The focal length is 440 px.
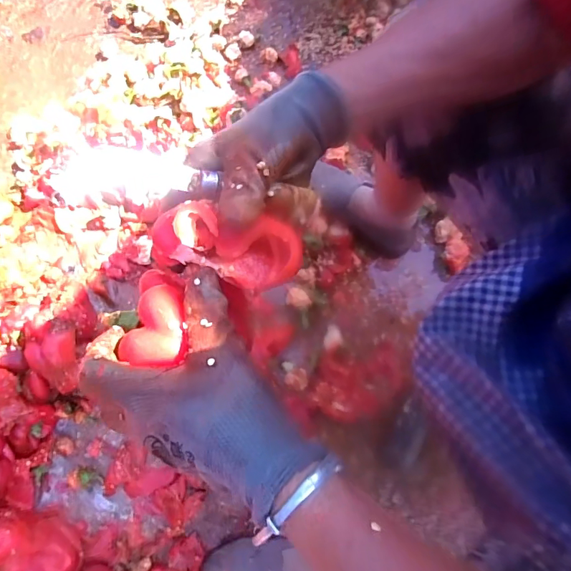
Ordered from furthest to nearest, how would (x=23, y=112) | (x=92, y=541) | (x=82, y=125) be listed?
(x=23, y=112), (x=82, y=125), (x=92, y=541)

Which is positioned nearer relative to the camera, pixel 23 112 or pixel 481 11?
pixel 481 11

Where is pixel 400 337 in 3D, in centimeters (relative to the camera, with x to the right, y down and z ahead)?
(18.5, 8.2, 78.6)

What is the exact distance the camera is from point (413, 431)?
0.72 m

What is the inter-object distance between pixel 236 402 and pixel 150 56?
2.978ft

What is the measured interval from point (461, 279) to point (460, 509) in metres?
0.43

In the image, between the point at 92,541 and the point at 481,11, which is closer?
the point at 481,11

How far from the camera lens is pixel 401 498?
72.0 centimetres

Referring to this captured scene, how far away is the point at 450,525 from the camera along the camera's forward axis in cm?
71.4

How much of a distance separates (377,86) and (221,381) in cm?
22.9

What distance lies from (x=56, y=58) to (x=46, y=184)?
0.37 m

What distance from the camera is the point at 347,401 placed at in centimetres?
74.1

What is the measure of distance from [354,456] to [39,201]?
706 millimetres

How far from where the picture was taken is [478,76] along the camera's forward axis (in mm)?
337

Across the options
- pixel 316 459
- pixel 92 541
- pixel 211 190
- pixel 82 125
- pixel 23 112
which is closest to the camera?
pixel 316 459

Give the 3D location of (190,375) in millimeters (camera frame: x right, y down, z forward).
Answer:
(-55, 50, 249)

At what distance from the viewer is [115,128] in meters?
0.78

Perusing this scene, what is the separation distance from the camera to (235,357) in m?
0.26

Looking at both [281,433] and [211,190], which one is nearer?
[281,433]

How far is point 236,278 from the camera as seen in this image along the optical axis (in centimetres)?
28.5

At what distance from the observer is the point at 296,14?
1.02 meters

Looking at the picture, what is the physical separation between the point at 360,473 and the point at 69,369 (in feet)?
1.52

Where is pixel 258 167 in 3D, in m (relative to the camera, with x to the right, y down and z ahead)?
(-0.019, -0.077, 0.281)
